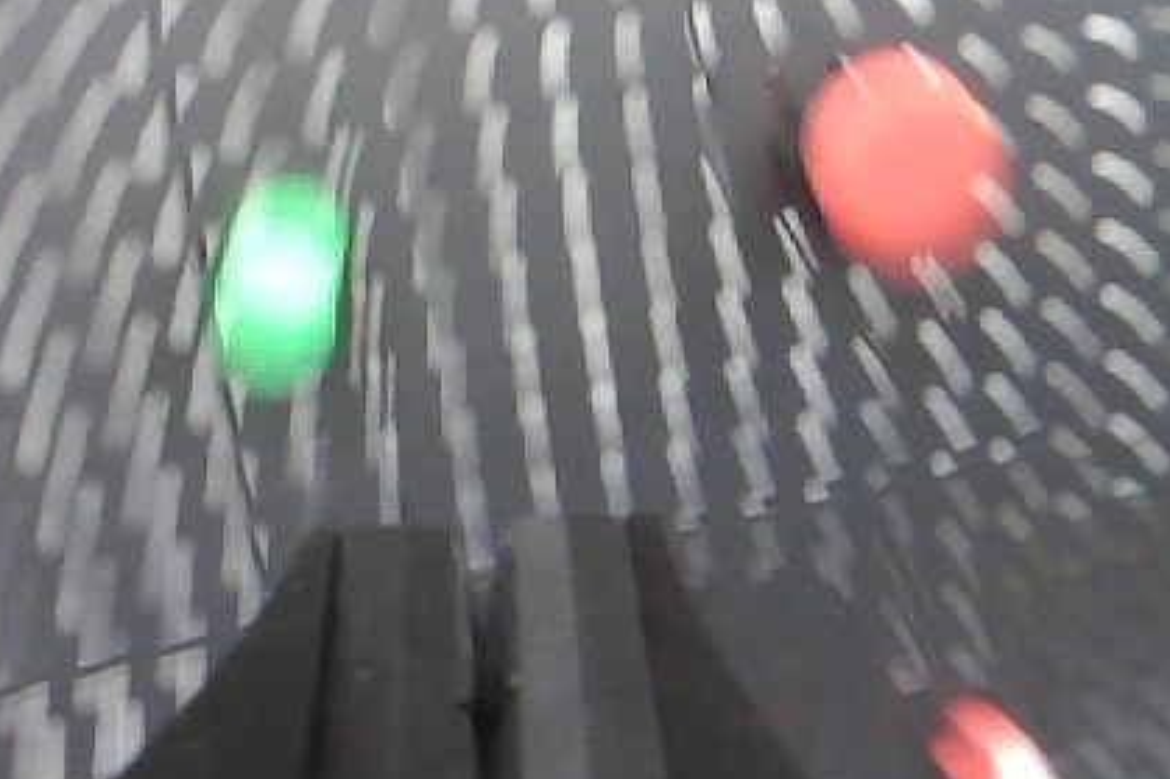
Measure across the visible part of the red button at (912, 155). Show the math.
True size ~ 3.7 cm
Edge pixels: (832, 236), (972, 96)
Apparent size = sqrt((972 - 832)**2 + (236 - 96)**2) = 198 px
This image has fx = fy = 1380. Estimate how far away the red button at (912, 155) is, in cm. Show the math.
Distance from the camera = focal length * true size / apparent size = 1380 * 3.7 / 198 = 25.8 cm
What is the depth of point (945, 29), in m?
0.275
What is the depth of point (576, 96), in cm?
26.7
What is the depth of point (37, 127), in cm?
25.2
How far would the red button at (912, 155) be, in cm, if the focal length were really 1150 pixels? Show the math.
Distance from the camera = focal length * true size / apparent size = 1150 * 3.7 / 198 = 21.5 cm
